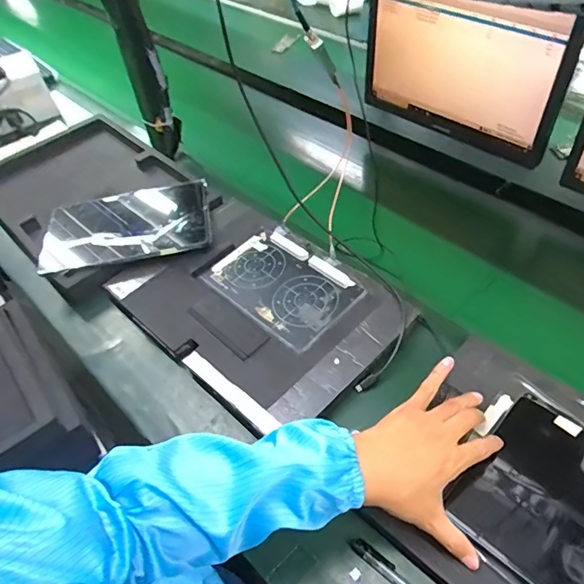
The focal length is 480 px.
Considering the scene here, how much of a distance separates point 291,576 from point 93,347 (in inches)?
14.50

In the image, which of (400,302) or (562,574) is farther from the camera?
(400,302)

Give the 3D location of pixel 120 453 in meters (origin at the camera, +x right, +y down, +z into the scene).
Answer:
(-0.137, 0.131, 0.388)

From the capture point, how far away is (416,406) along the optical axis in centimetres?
46.7

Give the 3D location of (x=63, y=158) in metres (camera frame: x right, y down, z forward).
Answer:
(-0.361, -0.211, 0.792)

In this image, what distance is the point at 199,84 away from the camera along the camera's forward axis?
2.627ft

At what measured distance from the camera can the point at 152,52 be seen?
0.703m

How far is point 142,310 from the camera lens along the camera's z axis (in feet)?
2.106

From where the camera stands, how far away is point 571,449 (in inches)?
18.66

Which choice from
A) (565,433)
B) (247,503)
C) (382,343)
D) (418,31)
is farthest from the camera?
(418,31)

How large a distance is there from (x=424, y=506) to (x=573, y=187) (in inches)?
22.40

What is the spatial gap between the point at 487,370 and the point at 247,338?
0.296 metres

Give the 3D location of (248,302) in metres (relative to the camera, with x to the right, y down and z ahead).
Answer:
(-0.056, 0.015, 0.638)

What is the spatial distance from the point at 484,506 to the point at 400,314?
24.3 centimetres

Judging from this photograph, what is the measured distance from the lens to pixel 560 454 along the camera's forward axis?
474 millimetres

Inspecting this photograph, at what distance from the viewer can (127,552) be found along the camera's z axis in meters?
0.359

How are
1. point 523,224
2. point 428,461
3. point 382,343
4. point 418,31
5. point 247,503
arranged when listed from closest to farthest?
point 247,503 < point 428,461 < point 382,343 < point 418,31 < point 523,224

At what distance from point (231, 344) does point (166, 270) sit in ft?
0.494

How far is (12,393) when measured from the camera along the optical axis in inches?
23.13

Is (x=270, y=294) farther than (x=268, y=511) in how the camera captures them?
Yes

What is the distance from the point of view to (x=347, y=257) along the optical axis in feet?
2.407

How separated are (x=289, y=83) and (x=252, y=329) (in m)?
0.790
